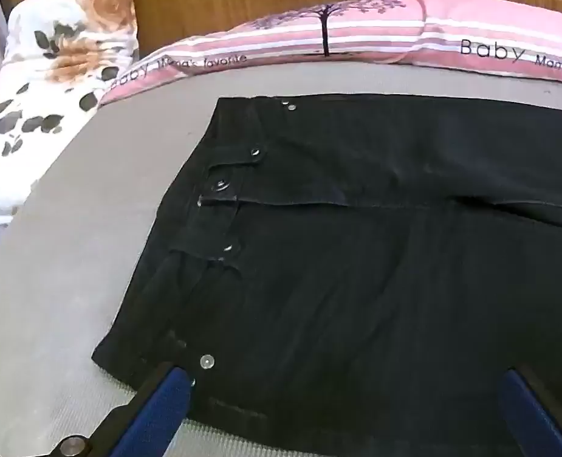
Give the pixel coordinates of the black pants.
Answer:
(403, 284)
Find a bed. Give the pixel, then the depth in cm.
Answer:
(56, 236), 40 cm
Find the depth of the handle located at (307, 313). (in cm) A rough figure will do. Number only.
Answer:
not in the image
